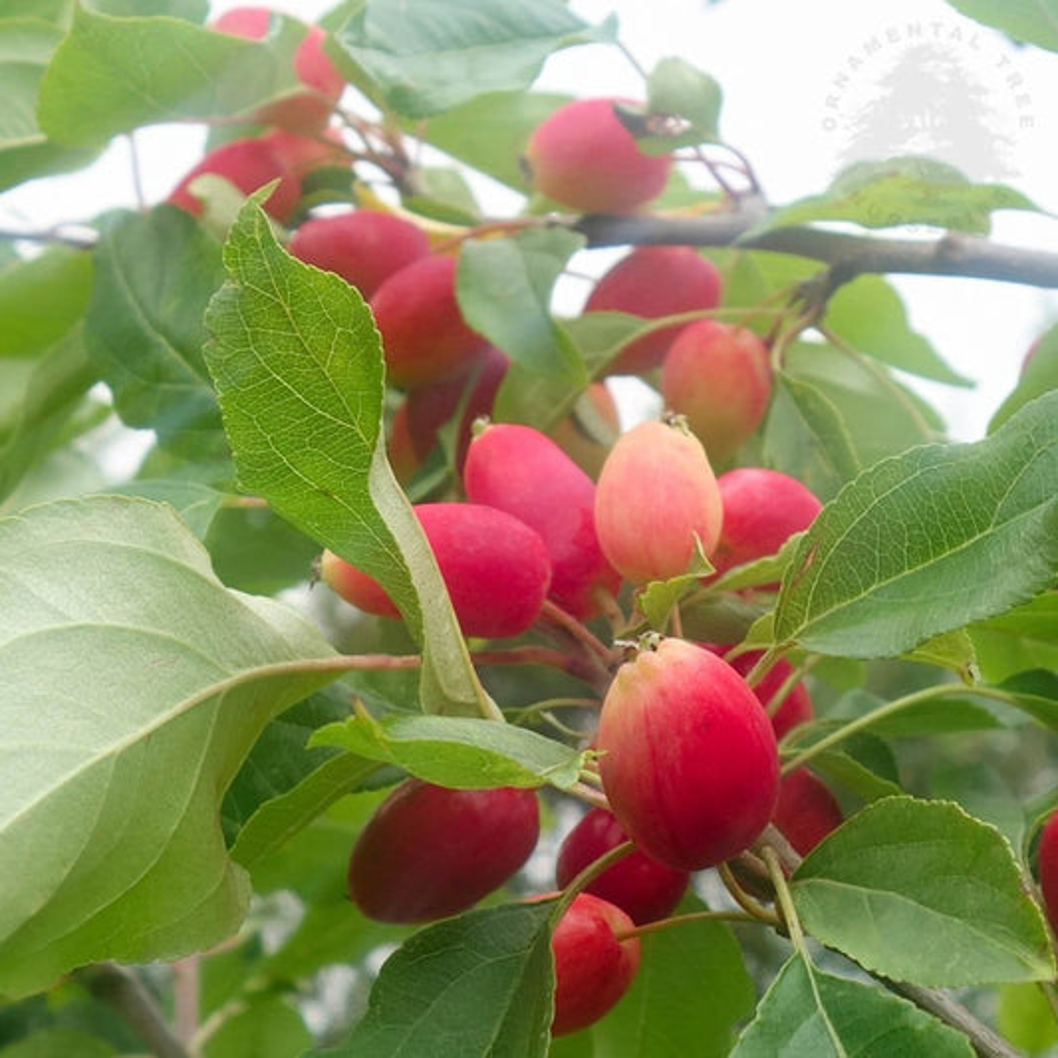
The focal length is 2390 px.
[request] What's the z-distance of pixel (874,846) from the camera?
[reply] 36.1 centimeters
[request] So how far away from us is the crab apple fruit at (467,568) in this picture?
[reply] 38.5 centimeters
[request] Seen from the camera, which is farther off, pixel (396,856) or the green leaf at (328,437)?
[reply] Pixel (396,856)
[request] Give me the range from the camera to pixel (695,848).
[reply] 35.1 centimeters
